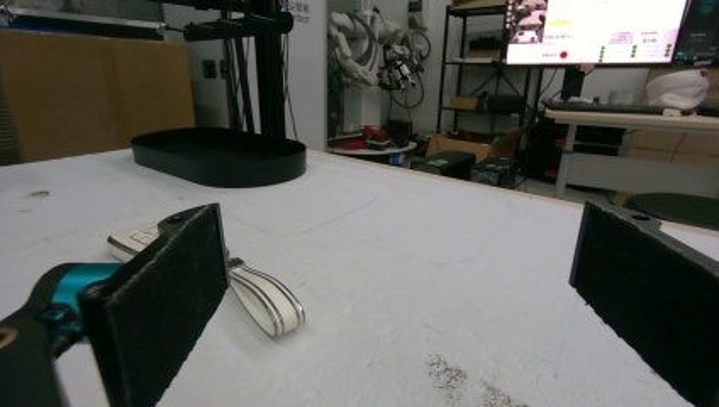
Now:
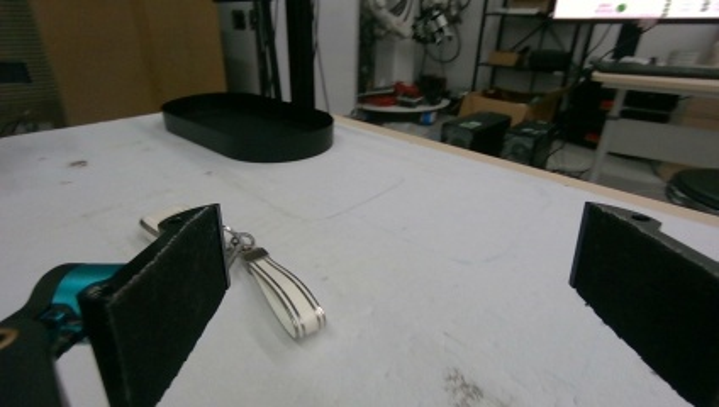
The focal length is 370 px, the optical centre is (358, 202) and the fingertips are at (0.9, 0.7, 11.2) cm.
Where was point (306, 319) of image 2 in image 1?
[286, 315]
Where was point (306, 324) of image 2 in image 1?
[285, 321]
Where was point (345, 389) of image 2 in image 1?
[327, 380]
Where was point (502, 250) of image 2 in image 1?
[475, 252]
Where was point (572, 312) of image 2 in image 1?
[544, 301]
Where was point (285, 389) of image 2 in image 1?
[265, 384]
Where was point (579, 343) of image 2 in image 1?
[554, 327]
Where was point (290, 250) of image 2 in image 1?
[267, 260]
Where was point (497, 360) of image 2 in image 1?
[478, 345]
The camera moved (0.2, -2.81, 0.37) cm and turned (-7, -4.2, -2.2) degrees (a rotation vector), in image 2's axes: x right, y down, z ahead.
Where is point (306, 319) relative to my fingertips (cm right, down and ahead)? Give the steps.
Same point in image 1: (286, 315)
Lens distortion: small
Without the rotation = (286, 315) rotated by (7, 4.2, 2.2) degrees = (312, 264)
Disparity in y = 264 - 319 = -55 px
Pixels from centre = 264 - 202 = 62 px
Depth = (focal length * move down - pixels from centre * move ahead) / disparity = (370 * (-2.81) - 62 * 0.37) / (-55) = (-1039.7 - 22.94) / (-55) = -1062.64 / (-55) = 19.3 cm
Right of the camera = (x - centre x) * depth / focal length = (306 - 358) * 19.3 / 370 = -2.7 cm
Down from the camera = (y - centre y) * depth / focal length = (319 - 202) * 19.3 / 370 = 6.1 cm
Offset = (right, down, depth) - fingertips = (-2.7, 6.1, 19.3) - (0.9, 0.7, 11.2) = (-3.6, 5.4, 8.1) cm
Between the fingers? no
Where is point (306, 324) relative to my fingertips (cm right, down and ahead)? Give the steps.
Same point in image 1: (285, 321)
Lens distortion: small
Without the rotation = (285, 321) rotated by (7, 4.2, 2.2) degrees = (311, 269)
Disparity in y = 269 - 324 = -55 px
Pixels from centre = 269 - 202 = 67 px
Depth = (focal length * move down - pixels from centre * move ahead) / disparity = (370 * (-2.81) - 67 * 0.37) / (-55) = (-1039.7 - 24.79) / (-55) = -1064.49 / (-55) = 19.4 cm
Right of the camera = (x - centre x) * depth / focal length = (306 - 358) * 19.4 / 370 = -2.7 cm
Down from the camera = (y - centre y) * depth / focal length = (324 - 202) * 19.4 / 370 = 6.4 cm
Offset = (right, down, depth) - fingertips = (-2.7, 6.4, 19.4) - (0.9, 0.7, 11.2) = (-3.6, 5.7, 8.2) cm
Between the fingers? no
